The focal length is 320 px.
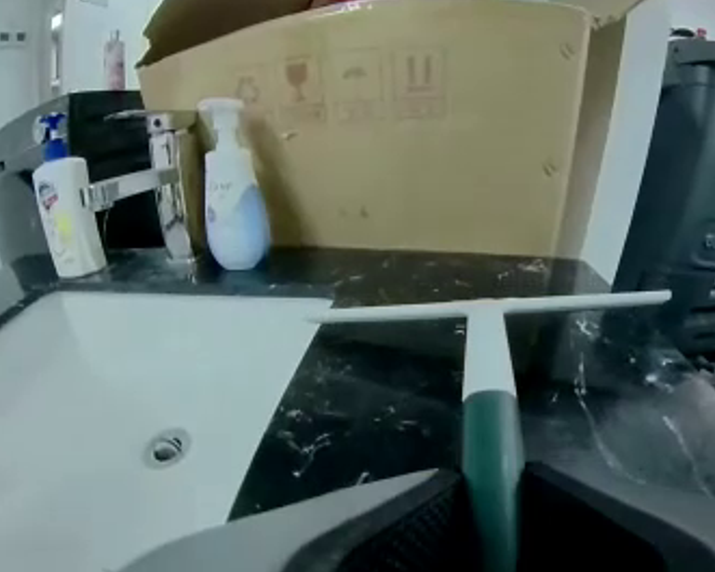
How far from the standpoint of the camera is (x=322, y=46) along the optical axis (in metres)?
0.297

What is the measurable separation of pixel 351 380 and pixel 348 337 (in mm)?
46

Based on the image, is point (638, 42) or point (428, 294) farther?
point (638, 42)

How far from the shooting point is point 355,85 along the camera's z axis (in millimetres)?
309

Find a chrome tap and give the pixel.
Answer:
(171,186)

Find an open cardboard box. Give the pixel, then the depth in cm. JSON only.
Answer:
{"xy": [411, 121], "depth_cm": 31.6}

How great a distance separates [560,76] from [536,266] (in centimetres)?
20.9

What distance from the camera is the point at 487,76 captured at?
0.269m

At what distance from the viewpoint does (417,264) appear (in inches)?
14.21

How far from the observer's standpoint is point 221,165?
33.5 centimetres

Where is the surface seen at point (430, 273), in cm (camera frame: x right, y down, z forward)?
(7.5, -1.4, 33.8)

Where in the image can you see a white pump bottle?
(65, 208)

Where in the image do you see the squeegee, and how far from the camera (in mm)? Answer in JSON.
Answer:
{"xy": [489, 389], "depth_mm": 113}

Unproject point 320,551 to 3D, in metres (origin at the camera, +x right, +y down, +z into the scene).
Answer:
(-0.012, 0.055, 0.060)

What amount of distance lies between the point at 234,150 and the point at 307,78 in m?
0.100

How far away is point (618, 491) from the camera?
5.7 cm

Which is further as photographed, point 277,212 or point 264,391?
point 277,212

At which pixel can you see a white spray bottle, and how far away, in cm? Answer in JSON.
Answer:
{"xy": [230, 191], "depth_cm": 34.0}

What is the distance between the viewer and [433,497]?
0.080m

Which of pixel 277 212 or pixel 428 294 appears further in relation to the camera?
pixel 277 212

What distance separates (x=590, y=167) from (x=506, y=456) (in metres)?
0.634

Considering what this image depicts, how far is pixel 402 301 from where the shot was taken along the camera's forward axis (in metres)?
0.291

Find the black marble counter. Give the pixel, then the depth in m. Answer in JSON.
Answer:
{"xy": [646, 411], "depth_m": 0.131}
